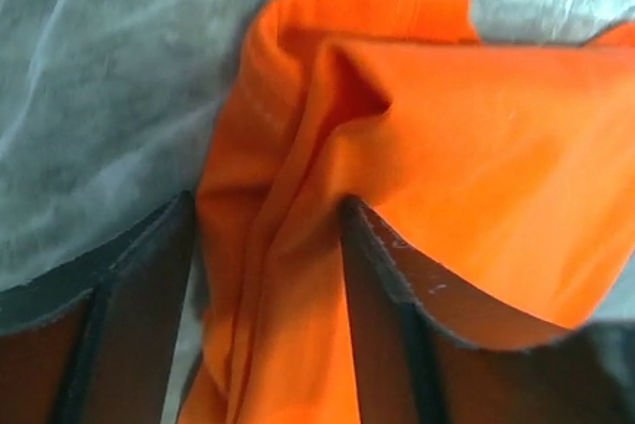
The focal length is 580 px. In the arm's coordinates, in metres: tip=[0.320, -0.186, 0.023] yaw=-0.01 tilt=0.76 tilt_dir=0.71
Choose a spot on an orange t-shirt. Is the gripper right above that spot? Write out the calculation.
Orange t-shirt: at (406, 166)
Going straight down, the gripper lands at: (263, 208)
Error right in the picture ≈ 0.032 m
Error up in the picture ≈ 0.010 m
Picture right, in the arm's axes = (cos(yaw), sin(yaw)) = (cos(-0.01), sin(-0.01)) = (1.000, -0.010)
Picture up, in the arm's axes = (-sin(yaw), cos(yaw)) = (0.010, 1.000)
Move = error right · picture right + error up · picture up = 0.032 · (1.000, -0.010) + 0.010 · (0.010, 1.000) = (0.032, 0.010) m
Target = tip + move = (0.320, -0.186) + (0.032, 0.010) = (0.352, -0.176) m
Distance to move = √(0.032² + 0.010²) = 0.034 m
Lined up (within 0.02 m)? 0.034 ≥ 0.02, so no
